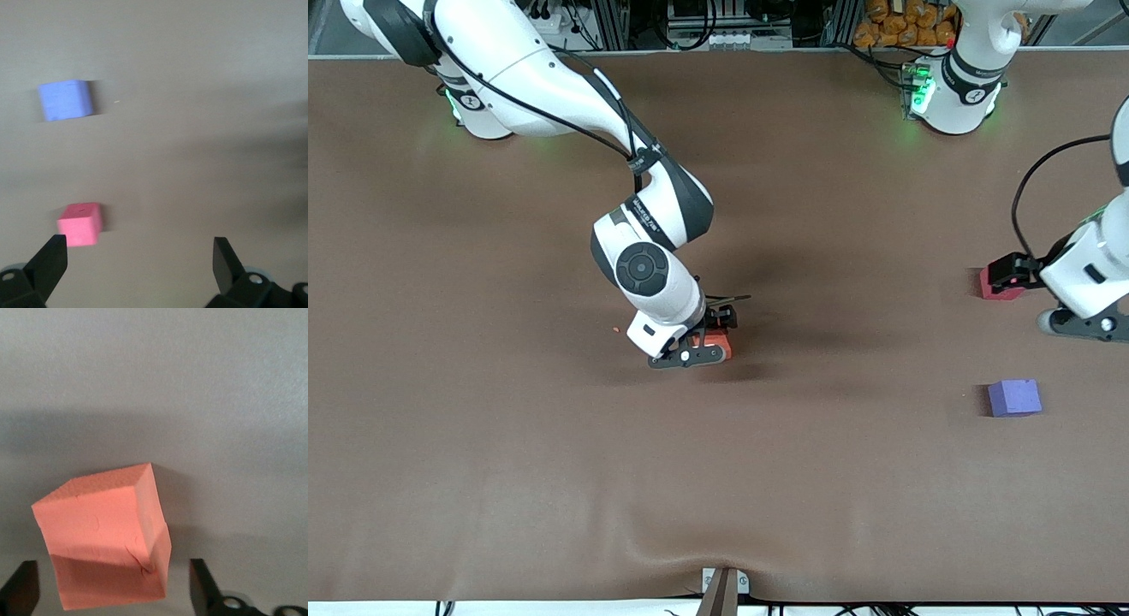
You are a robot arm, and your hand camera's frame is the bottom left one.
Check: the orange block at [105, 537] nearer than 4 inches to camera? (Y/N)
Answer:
N
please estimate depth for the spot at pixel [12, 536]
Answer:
8.7 inches
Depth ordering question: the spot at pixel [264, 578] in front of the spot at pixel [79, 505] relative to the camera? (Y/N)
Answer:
N
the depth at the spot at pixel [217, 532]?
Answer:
8.0 inches
